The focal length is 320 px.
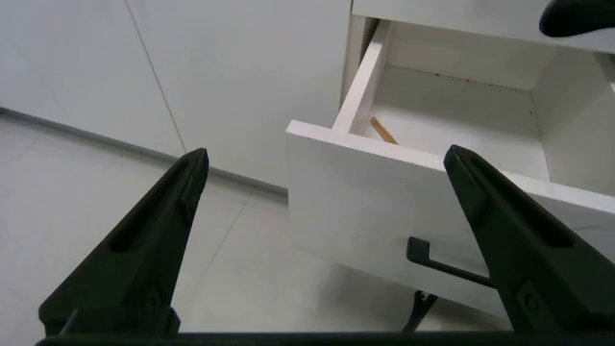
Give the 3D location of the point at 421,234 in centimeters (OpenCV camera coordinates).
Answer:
(12.0, 6.1, 32.4)

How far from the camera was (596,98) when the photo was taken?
0.416 meters

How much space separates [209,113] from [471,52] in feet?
1.736

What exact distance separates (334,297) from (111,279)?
0.671 meters

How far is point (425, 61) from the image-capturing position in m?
0.629

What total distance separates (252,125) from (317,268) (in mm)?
355

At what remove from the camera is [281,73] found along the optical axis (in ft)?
1.749

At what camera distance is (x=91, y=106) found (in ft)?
2.552

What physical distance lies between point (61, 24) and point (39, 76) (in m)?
0.228

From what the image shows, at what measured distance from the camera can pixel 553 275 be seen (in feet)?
0.241

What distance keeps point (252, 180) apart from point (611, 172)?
0.696 meters

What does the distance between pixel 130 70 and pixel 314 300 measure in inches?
24.42

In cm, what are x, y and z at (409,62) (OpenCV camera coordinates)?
(21.4, -23.1, 64.0)

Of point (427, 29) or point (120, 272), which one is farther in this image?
point (427, 29)

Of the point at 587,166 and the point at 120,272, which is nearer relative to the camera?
the point at 120,272

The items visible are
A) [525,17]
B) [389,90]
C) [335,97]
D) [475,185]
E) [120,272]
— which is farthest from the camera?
[389,90]

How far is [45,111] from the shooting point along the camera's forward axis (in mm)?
873

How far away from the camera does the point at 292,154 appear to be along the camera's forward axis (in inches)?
11.83

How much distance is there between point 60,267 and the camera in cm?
72.8

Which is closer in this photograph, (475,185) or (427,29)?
(475,185)

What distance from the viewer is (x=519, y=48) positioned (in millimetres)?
559

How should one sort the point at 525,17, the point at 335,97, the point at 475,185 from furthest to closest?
the point at 335,97
the point at 525,17
the point at 475,185

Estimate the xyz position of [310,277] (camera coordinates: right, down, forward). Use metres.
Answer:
(0.013, 0.229, 0.713)
